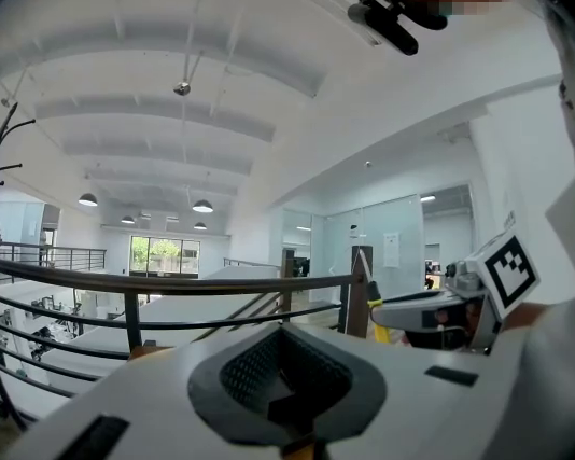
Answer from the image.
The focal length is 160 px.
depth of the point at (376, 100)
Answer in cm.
129.9 cm
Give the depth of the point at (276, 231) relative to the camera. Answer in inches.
152.9 in
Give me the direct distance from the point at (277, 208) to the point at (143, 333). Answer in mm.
3591 mm
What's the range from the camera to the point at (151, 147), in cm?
330.4 cm
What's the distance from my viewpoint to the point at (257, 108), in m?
2.731 m
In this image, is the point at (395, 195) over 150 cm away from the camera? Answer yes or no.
Yes
